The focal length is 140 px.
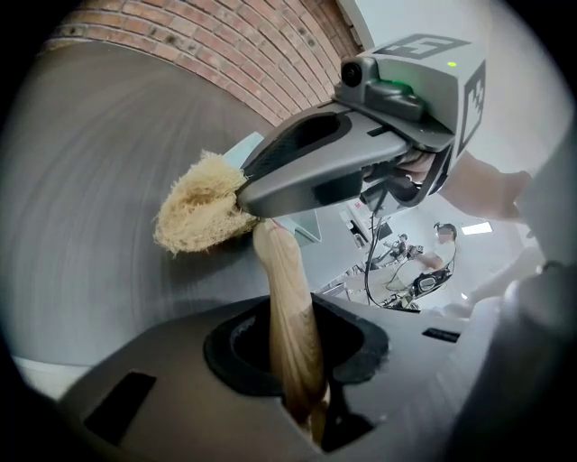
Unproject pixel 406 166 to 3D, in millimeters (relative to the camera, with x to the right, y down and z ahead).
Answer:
(98, -53, 90)

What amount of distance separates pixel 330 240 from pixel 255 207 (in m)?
0.283

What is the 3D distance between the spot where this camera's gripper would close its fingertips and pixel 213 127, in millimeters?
285

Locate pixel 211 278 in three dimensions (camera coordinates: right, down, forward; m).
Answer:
(-0.059, 0.037, 0.090)

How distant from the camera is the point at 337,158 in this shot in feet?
0.234

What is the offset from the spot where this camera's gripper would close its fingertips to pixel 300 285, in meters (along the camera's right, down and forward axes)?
(-0.003, -0.023, -0.040)

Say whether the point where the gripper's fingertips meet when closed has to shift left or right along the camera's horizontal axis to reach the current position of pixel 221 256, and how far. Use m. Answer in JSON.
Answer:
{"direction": "left", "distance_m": 0.066}

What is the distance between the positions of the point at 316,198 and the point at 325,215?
362mm

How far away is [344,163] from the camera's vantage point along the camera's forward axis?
70 mm

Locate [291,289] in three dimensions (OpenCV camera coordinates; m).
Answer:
(0.000, 0.032, 0.068)

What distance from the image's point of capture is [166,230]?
6.7 centimetres

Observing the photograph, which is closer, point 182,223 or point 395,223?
point 182,223

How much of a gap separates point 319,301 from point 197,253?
0.302 ft

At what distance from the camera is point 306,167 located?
3.10 inches

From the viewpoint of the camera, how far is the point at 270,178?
0.089 m

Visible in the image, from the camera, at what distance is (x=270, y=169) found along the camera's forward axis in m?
0.092

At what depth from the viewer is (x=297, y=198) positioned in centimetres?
9.2

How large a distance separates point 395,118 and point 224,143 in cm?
22.9

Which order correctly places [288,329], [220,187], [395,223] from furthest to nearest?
[395,223], [220,187], [288,329]

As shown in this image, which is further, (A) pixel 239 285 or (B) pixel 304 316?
(A) pixel 239 285

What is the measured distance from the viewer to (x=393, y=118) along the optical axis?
0.065 m

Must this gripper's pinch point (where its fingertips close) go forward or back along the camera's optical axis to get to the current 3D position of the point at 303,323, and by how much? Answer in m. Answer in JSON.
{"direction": "back", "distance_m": 0.053}

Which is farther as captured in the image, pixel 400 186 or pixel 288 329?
pixel 400 186

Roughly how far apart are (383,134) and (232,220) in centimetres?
12.3

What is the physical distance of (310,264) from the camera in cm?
21.5

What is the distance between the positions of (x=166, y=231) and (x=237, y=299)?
2.77 inches

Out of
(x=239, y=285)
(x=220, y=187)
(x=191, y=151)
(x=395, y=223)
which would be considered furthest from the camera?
(x=395, y=223)
